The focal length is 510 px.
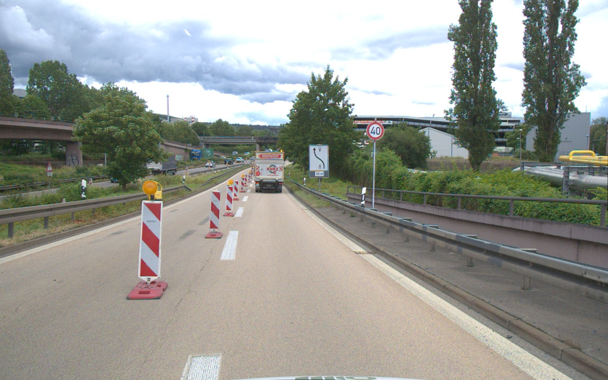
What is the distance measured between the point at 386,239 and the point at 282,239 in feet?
9.52

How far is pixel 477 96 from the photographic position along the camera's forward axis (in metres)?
62.8

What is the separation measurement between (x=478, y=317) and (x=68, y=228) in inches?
486

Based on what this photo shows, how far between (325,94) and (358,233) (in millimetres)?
44317

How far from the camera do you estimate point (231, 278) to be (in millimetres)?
8459

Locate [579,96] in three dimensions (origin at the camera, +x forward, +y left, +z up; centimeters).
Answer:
(6190, -3272, 1045)

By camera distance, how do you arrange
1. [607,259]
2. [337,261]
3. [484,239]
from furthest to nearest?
[337,261]
[484,239]
[607,259]

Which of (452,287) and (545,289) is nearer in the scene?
(545,289)

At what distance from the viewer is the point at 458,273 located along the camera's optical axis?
8576mm

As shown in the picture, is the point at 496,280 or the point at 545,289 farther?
the point at 496,280

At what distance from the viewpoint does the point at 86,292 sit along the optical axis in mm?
7365

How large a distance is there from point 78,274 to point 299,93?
6647 centimetres

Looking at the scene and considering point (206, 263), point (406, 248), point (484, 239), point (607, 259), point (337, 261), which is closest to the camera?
point (607, 259)

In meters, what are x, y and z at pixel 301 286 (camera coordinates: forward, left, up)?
(7.95, 0.12, -1.47)

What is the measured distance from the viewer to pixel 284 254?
11492 mm

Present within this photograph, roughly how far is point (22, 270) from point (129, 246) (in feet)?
11.1

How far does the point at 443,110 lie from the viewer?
66.0 metres

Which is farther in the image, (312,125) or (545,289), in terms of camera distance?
(312,125)

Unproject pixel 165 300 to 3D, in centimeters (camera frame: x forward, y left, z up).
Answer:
(688, 194, -145)

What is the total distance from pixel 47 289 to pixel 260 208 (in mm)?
20327

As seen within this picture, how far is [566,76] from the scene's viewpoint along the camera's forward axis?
64.0 meters

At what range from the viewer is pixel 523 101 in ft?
219

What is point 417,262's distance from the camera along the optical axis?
985 cm
